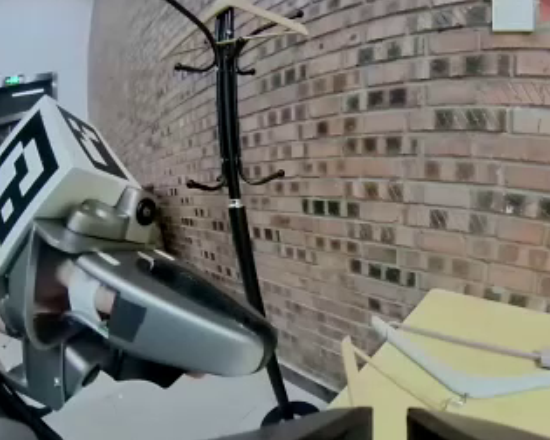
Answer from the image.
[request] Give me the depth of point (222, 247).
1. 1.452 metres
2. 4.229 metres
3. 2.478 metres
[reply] 1. 1.452 metres
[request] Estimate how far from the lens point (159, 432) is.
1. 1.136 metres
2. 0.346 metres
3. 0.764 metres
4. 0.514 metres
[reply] 1. 1.136 metres
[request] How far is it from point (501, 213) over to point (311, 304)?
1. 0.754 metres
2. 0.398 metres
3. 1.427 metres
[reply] 1. 0.754 metres
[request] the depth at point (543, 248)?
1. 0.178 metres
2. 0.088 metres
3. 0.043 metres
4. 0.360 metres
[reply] 4. 0.360 metres
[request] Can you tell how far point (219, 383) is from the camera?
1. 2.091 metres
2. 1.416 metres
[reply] 2. 1.416 metres
